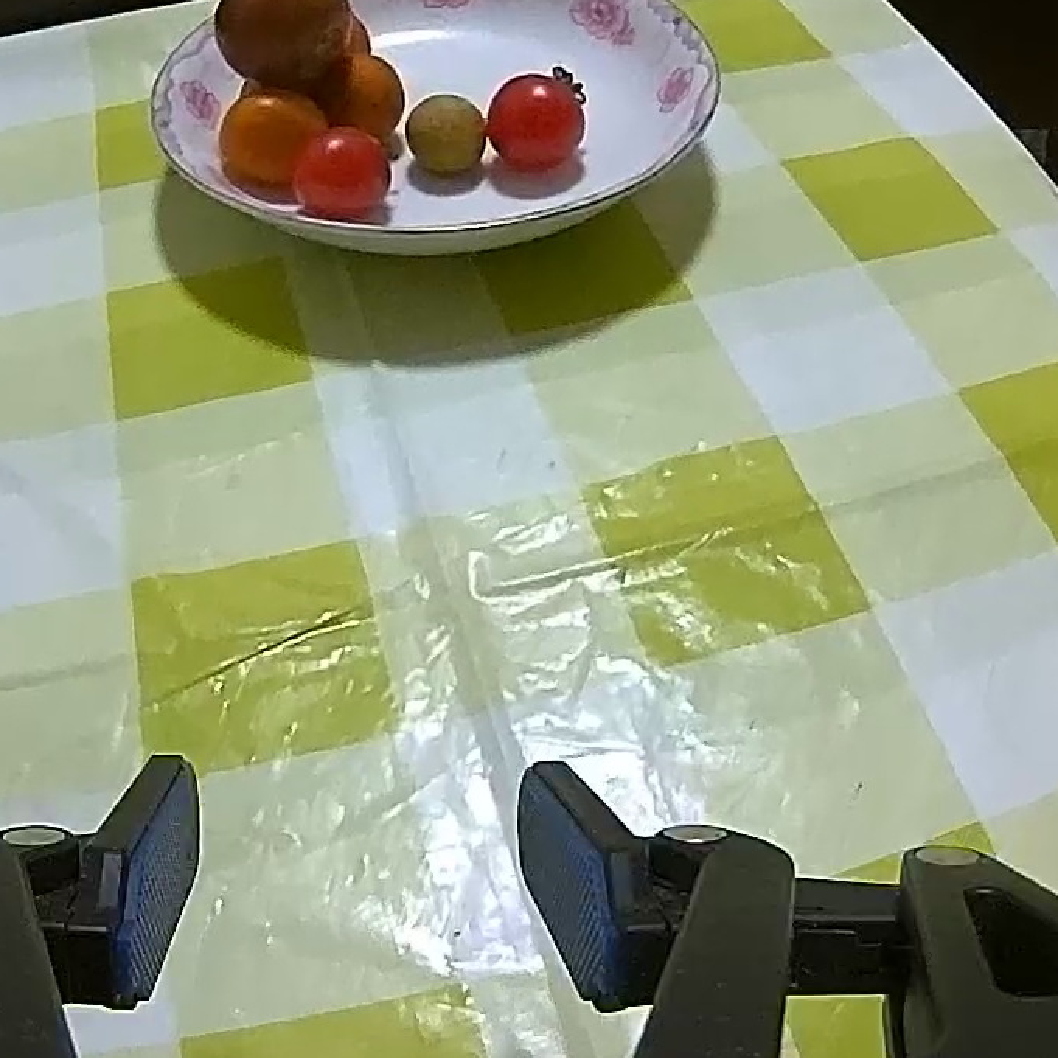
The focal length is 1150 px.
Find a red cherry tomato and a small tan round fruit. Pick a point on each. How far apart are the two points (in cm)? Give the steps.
Red cherry tomato: pixel (539, 123), depth ≈ 33.0 cm
Small tan round fruit: pixel (445, 129), depth ≈ 33.7 cm
Gap across the image ≈ 2.8 cm
Depth gap = 33.7 − 33.0 = 0.7 cm
Straight-line distance = √(gap across the image² + depth gap²) = √(2.8² + 0.7²) = 2.9 cm
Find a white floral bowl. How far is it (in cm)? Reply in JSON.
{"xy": [462, 24], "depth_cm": 39.9}
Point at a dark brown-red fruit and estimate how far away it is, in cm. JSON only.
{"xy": [280, 17], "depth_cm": 32.5}
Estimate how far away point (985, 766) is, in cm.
21.3
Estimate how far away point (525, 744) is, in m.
0.232
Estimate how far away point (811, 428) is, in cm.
27.7
